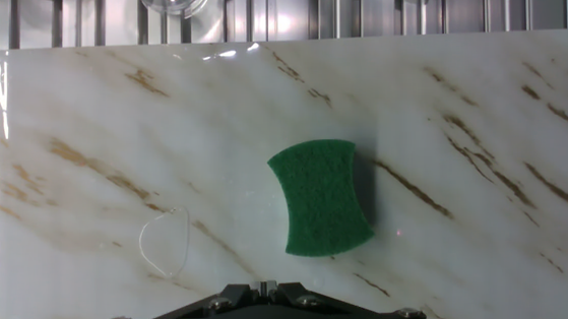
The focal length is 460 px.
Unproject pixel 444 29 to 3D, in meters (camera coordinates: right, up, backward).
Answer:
(0.150, 0.121, -0.437)

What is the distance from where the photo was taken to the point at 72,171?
1.378 feet

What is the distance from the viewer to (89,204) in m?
0.42

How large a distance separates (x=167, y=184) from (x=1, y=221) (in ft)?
0.51

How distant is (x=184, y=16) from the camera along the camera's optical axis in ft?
1.41

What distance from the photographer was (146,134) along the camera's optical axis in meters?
0.42

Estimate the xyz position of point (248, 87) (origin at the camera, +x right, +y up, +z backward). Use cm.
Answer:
(-3.3, 6.7, -42.7)

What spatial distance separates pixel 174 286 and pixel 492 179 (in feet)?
1.01

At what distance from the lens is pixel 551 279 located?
429 mm

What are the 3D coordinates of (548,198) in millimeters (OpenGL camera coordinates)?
(244, -36, -432)

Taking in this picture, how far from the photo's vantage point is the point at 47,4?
1.397 ft

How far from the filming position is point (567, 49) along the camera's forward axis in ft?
1.43

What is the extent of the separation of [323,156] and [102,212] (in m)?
0.21

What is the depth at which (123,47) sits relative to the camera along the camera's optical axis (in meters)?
0.42

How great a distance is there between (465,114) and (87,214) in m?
0.36

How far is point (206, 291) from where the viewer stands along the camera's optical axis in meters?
0.42

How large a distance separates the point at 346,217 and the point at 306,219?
0.04 meters

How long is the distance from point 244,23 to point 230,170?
138 mm
